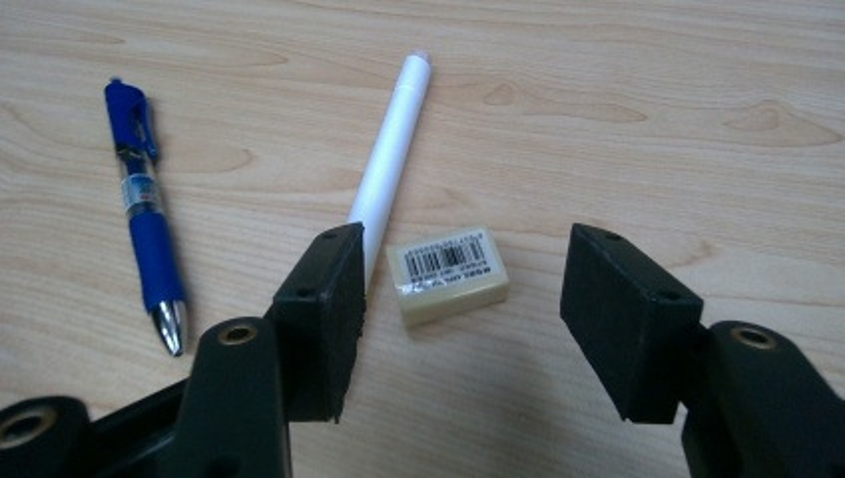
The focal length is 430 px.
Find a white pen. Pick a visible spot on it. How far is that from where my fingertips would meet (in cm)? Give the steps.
Where the fingertips would meet: at (456, 263), depth ≈ 11.2 cm
White pen: at (393, 162), depth ≈ 15.4 cm
Ahead = object depth − fingertip depth = 15.4 − 11.2 = 4.2 cm
Right of the fingertips ≈ -1.9 cm
Down from the fingertips ≈ -3.3 cm
Straight-line distance = √(ahead² + right² + down²) = √(4.2² + (-1.9)² + (-3.3)²) = 5.7 cm
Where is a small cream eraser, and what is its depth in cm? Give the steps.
Position in the image: (453, 275)
Opposite edges: (396, 288), (500, 261)
Apparent size = √((500 − 396)² + (288 − 261)²) = 107 px
Physical size ≈ 3.1 cm
Distance from the camera = focal length × physical size ÷ apparent size = 430 × 3.1 ÷ 107 = 12.5 cm
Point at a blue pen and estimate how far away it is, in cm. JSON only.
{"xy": [150, 212], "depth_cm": 14.8}
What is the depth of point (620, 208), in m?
0.147
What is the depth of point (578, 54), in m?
0.195
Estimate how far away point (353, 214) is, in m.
0.142
